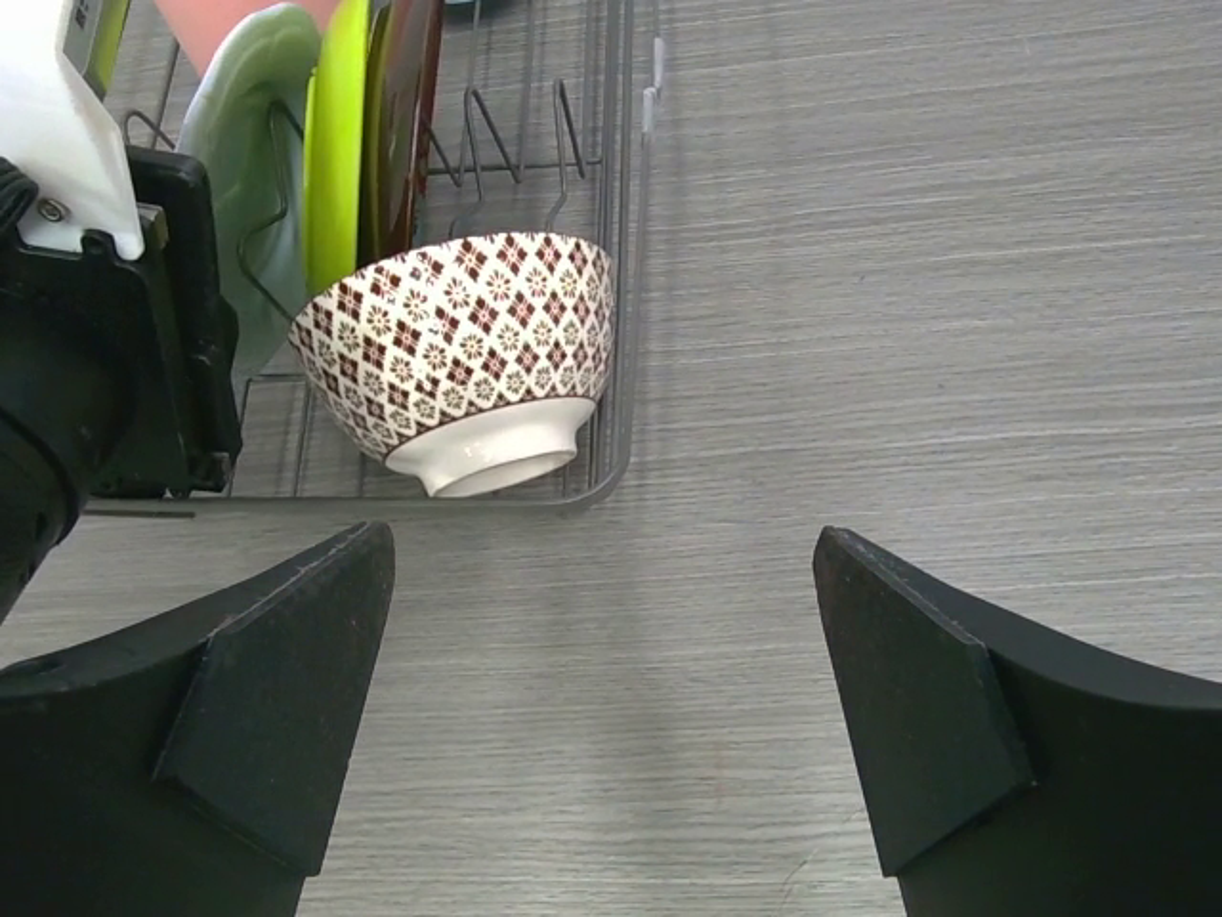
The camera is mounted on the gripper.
To bring the pink cup to the patterned white bowl @ x=461, y=354, is the motion to the right or to the left in the image?
Answer: right
Is the 2 inches opening of the gripper wide enough for the patterned white bowl @ x=461, y=354? Write 1 for yes and 0 for no.
Answer: 0
relative to the patterned white bowl @ x=461, y=354, is the yellow-green plate @ x=337, y=86 down or up in the photo
Answer: up
Please state how far the pink cup @ x=210, y=27 has to travel left/right, up/down and forward/back, in directions relative to the camera, to get to the yellow-green plate @ x=337, y=86. Measure in inches.
Answer: right 3.2 inches, down 2.4 inches and back 2.9 inches
